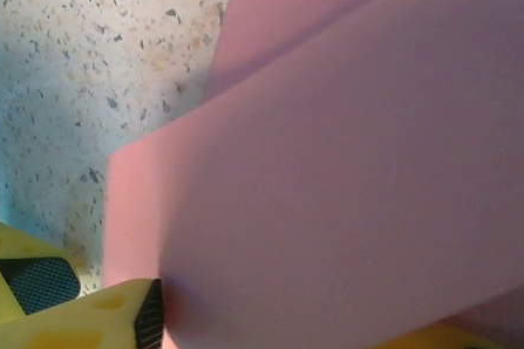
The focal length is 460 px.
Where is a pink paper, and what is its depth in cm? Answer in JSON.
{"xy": [415, 127], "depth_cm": 5.9}
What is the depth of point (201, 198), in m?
0.09
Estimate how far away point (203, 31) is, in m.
0.10
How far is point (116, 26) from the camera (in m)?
0.11
